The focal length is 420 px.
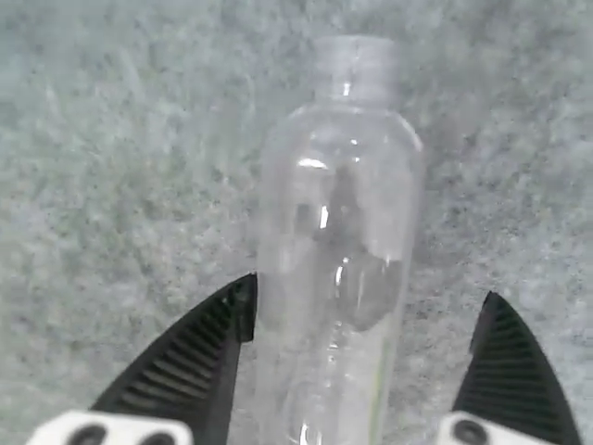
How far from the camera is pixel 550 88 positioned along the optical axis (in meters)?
0.139

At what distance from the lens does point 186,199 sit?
137 millimetres

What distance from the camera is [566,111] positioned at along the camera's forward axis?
0.465ft

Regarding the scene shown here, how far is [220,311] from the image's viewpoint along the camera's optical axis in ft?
0.368

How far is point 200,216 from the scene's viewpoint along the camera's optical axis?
0.139 metres

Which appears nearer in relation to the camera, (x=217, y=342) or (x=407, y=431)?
(x=217, y=342)

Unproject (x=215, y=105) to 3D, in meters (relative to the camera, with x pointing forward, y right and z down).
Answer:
(0.130, -0.028, -0.037)

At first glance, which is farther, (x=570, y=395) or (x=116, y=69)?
(x=570, y=395)

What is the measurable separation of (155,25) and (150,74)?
0.014 metres

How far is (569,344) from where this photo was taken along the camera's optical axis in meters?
0.167

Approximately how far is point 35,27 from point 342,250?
11.2 centimetres

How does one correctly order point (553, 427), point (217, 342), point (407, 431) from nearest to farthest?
point (553, 427), point (217, 342), point (407, 431)

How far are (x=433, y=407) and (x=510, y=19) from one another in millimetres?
144

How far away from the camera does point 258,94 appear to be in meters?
0.131

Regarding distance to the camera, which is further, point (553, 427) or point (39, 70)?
point (39, 70)

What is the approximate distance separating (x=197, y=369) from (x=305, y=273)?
0.160 ft

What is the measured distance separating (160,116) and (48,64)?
3.4cm

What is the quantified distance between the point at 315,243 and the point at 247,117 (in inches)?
1.78

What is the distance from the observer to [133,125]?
13.0cm

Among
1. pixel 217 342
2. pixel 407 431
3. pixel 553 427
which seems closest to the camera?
pixel 553 427

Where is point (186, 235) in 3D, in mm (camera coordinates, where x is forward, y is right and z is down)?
(140, -40, 4)

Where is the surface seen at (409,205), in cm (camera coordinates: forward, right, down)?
(14.1, 3.5, -0.6)

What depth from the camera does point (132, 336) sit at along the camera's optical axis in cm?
14.8
